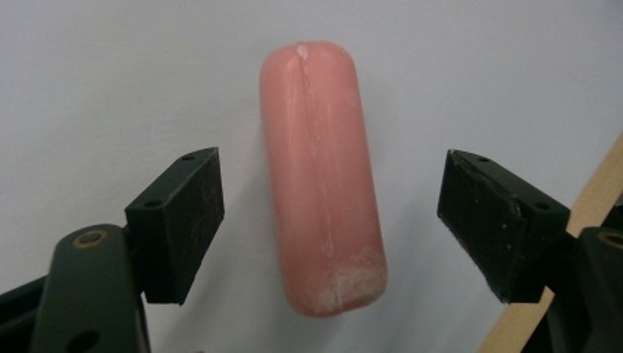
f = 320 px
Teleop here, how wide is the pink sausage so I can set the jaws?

Roughly 2.9 centimetres.

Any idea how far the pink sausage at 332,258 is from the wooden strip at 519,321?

Roughly 11.5 centimetres.

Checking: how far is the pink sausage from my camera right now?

Roughly 8.3 centimetres.

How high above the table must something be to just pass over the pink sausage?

Roughly 5.5 centimetres.

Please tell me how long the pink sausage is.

Roughly 7.5 centimetres.

